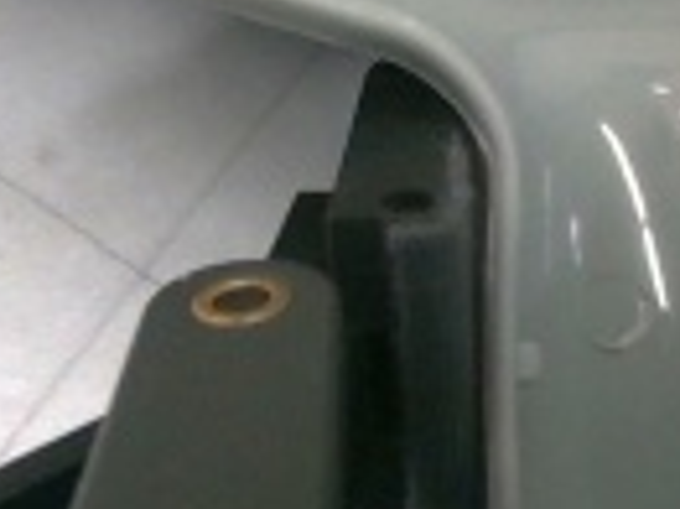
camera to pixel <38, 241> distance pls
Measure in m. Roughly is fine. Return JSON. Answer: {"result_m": 0.11}
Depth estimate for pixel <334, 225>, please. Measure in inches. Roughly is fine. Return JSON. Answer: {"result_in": 3}
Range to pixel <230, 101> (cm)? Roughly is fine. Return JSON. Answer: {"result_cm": 12}
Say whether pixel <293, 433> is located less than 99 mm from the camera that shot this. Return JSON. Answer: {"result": true}
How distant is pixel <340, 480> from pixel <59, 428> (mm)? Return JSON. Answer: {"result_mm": 53}
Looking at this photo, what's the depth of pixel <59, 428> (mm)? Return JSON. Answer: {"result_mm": 111}
